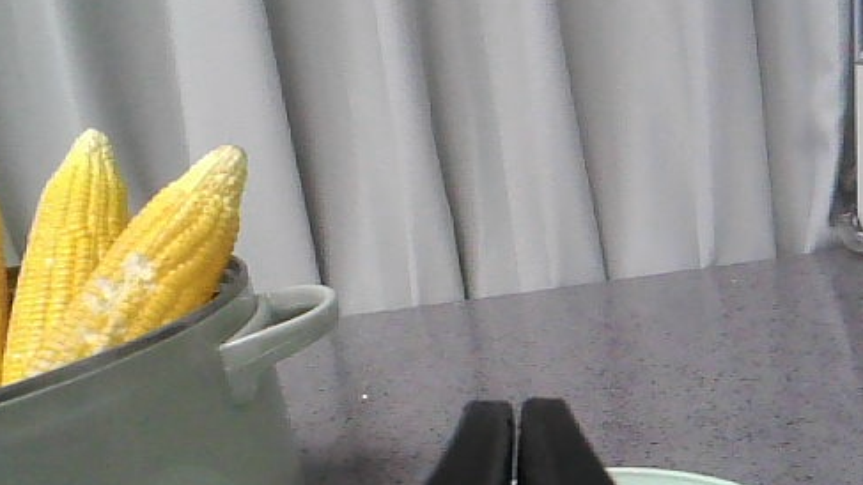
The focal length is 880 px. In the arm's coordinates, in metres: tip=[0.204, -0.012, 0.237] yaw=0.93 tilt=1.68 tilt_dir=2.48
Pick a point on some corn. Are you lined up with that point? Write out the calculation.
Corn: pixel (82, 209)
Where the gripper would land if lowered vertically: below the image
Error right in the image ≈ -0.200 m
Error up in the image ≈ 0.309 m
Image right, in the arm's axes = (cos(yaw), sin(yaw)) = (cos(0.93), sin(0.93)) = (0.598, 0.802)
Image up, in the arm's axes = (-sin(yaw), cos(yaw)) = (-0.802, 0.598)
Move = error right · image right + error up · image up = -0.200 · (0.598, 0.802) + 0.309 · (-0.802, 0.598) = (-0.367, 0.024) m
Target = tip + move = (0.204, -0.012) + (-0.367, 0.024) = (-0.163, 0.012) m
Distance to move = √((-0.367)² + 0.024²) = 0.368 m
Lined up (within 0.02 m)? 0.368 ≥ 0.02, so no
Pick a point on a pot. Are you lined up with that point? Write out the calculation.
Pot: pixel (124, 480)
Where the gripper would land if lowered vertically: below the image
Error right in the image ≈ -0.129 m
Error up in the image ≈ 0.151 m
Image right, in the arm's axes = (cos(yaw), sin(yaw)) = (cos(0.93), sin(0.93)) = (0.598, 0.802)
Image up, in the arm's axes = (-sin(yaw), cos(yaw)) = (-0.802, 0.598)
Move = error right · image right + error up · image up = -0.129 · (0.598, 0.802) + 0.151 · (-0.802, 0.598) = (-0.198, -0.013) m
Target = tip + move = (0.204, -0.012) + (-0.198, -0.013) = (0.006, -0.025) m
Distance to move = √((-0.198)² + (-0.013)²) = 0.198 m
Lined up (within 0.02 m)? 0.198 ≥ 0.02, so no
